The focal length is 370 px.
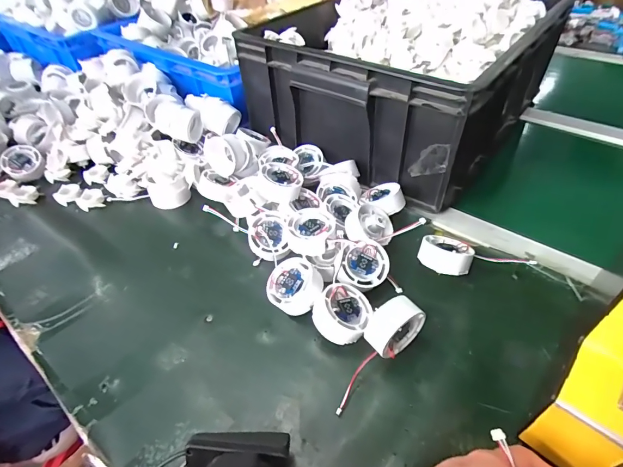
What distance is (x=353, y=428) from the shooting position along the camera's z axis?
30.2cm

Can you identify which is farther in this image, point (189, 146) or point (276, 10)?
point (276, 10)

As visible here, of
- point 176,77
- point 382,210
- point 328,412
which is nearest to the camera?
point 328,412

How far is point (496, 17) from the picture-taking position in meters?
0.49

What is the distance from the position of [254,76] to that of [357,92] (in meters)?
0.18

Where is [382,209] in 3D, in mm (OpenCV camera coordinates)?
(86, -29, 446)

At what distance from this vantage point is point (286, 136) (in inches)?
22.99

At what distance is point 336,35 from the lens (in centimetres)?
64.3

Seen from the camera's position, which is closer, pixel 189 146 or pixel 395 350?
pixel 395 350

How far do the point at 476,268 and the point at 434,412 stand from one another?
175 millimetres

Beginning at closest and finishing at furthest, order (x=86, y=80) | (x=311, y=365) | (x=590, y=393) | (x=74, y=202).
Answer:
1. (x=590, y=393)
2. (x=311, y=365)
3. (x=74, y=202)
4. (x=86, y=80)

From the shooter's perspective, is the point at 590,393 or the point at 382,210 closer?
the point at 590,393

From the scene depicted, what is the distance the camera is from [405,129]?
426mm

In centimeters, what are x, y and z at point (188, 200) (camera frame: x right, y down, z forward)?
(-17.9, -4.9, 53.6)

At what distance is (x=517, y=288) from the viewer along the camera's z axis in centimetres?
38.8

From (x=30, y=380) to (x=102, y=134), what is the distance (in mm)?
430

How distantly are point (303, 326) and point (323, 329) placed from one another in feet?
0.13

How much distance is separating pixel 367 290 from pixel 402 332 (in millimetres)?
65

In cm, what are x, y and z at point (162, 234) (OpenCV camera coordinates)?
(-20.4, 0.2, 50.4)

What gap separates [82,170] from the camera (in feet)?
1.97

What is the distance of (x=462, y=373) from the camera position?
1.085 feet

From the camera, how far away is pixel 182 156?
563 millimetres

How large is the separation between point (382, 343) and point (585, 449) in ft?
0.49
